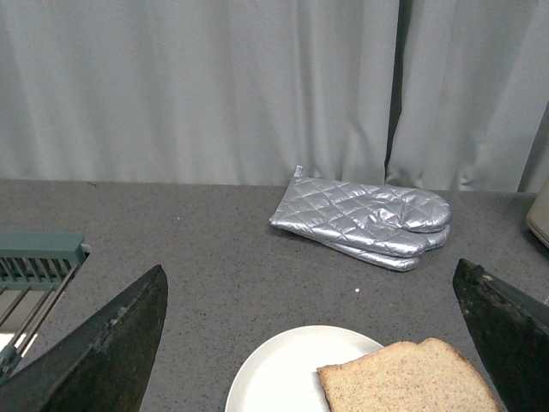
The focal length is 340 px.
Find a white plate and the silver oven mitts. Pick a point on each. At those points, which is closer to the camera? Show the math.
White plate: pixel (284, 370), depth ≈ 35.3 cm
Silver oven mitts: pixel (364, 219), depth ≈ 51.5 cm
Depths: 35.3 < 51.5
Closer to the camera: white plate
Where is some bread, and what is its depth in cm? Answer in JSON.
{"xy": [413, 381], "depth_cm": 31.4}
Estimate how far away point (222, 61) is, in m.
0.54
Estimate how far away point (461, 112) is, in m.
0.59
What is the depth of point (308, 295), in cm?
44.0
